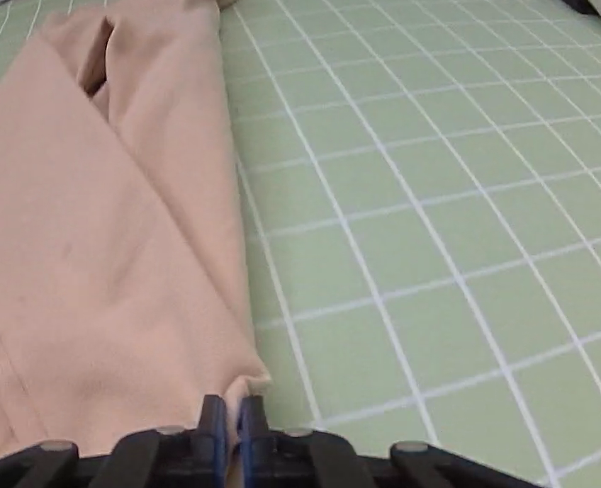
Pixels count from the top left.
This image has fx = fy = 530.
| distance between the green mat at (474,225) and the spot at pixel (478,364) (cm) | 7 |
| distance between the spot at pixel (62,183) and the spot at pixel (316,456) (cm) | 17 |
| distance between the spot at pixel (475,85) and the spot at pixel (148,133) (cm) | 21 |
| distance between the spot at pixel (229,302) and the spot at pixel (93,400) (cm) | 6 |
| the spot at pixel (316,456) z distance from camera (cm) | 8 |
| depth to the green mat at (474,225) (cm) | 24 |
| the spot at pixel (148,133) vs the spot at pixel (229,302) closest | spot at pixel (229,302) |
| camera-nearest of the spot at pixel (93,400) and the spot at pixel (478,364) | spot at pixel (93,400) |
